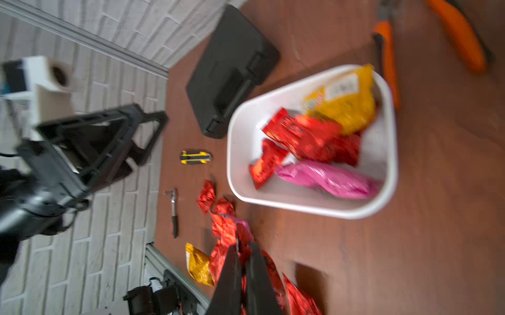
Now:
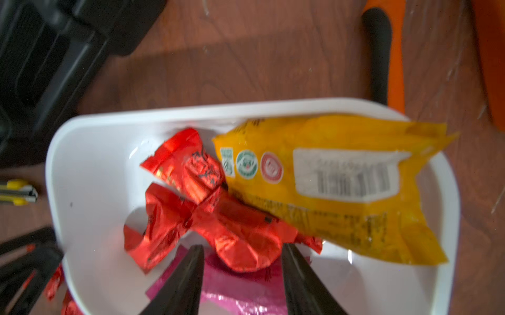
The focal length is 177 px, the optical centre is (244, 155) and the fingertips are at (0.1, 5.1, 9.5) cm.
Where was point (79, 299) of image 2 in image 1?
[233, 189]
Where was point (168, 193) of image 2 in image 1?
[271, 142]
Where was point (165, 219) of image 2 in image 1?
[270, 151]
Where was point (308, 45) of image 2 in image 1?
[348, 58]
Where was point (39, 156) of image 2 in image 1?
[220, 133]
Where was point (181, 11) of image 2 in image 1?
[285, 61]
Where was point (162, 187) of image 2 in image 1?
[269, 139]
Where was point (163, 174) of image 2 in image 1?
[270, 132]
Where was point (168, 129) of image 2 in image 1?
[275, 110]
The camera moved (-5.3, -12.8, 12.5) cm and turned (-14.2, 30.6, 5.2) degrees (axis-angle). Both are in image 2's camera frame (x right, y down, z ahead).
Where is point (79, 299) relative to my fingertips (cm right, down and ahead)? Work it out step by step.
Same point in image 1: (233, 189)
Lens distortion: small
With the camera's turn undone = (233, 189) rotated by (14.2, -30.6, -5.2) degrees = (127, 152)
Shift in y = 152 - 299 = -147 px
Pixels from centre = 152 - 155 = -3 px
Depth = (focal length * move down - pixels from centre * move ahead) / shift = (177 * (-12.8) - (-3) * 12.5) / (-147) = (-2265.6 - (-37.5)) / (-147) = -2228.1 / (-147) = 15.2 cm
Right of the camera: about -14.2 cm
Down from the camera: about 11.7 cm
From the fingertips = (right, down, depth) - fingertips = (-14.2, 11.7, 15.2) - (0.1, 5.1, 9.5) = (-14.3, 6.6, 5.7) cm
Between the fingers? no
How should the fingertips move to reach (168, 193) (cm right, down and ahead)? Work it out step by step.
Same point in image 1: (271, 142)
Lens distortion: small
With the camera's turn undone = (271, 142) rotated by (14.2, -30.6, -5.2) degrees = (167, 94)
Shift in y = 94 - 193 = -99 px
Pixels from centre = 94 - 155 = -61 px
Depth = (focal length * move down - pixels from centre * move ahead) / shift = (177 * (-12.8) - (-61) * 12.5) / (-99) = (-2265.6 - (-762.5)) / (-99) = -1503.1 / (-99) = 15.2 cm
Right of the camera: about -6.6 cm
Down from the camera: about 3.1 cm
From the fingertips = (right, down, depth) - fingertips = (-6.6, 3.1, 15.2) - (0.1, 5.1, 9.5) = (-6.7, -2.0, 5.7) cm
Between the fingers? no
